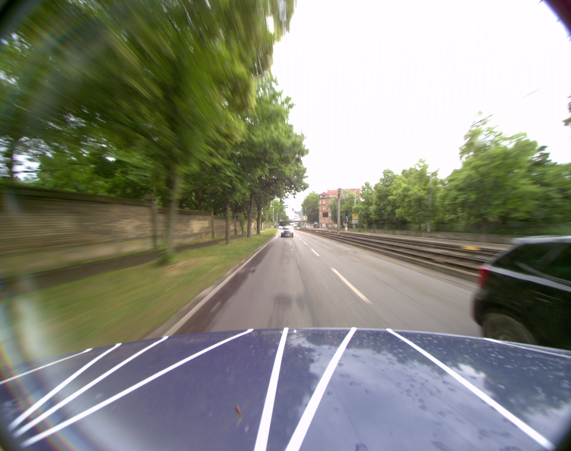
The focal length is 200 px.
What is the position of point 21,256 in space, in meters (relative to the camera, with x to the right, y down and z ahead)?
(-7.48, 0.81, 5.66)

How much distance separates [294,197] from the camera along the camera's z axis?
2868cm

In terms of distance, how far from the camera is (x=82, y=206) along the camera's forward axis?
7286 mm

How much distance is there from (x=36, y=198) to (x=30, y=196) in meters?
0.13

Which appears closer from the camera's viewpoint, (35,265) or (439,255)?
(439,255)

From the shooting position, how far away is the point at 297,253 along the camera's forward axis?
38.3ft

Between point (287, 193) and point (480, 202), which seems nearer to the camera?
point (480, 202)

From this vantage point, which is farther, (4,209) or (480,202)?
(480,202)

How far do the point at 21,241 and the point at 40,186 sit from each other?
132ft

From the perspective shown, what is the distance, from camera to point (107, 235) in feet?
27.4

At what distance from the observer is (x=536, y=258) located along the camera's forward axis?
2.00 m

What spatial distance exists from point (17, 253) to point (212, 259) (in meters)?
5.34

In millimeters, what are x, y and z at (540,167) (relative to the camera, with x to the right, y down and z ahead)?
(24871, -5888, 19667)

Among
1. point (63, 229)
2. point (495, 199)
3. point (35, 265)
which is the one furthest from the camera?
point (495, 199)

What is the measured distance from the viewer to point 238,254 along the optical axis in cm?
982

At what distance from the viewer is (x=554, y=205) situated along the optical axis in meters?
18.2

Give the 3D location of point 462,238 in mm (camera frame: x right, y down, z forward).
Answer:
(18751, 1163, 21358)

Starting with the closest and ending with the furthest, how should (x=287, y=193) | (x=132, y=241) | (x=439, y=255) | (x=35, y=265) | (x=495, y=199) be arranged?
(x=439, y=255) → (x=35, y=265) → (x=132, y=241) → (x=495, y=199) → (x=287, y=193)

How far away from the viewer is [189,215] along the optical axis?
15.0 m

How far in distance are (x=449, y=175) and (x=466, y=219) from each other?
10.9 metres

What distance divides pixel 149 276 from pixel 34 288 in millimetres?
2426

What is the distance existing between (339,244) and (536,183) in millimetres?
22741

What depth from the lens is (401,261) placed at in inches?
322
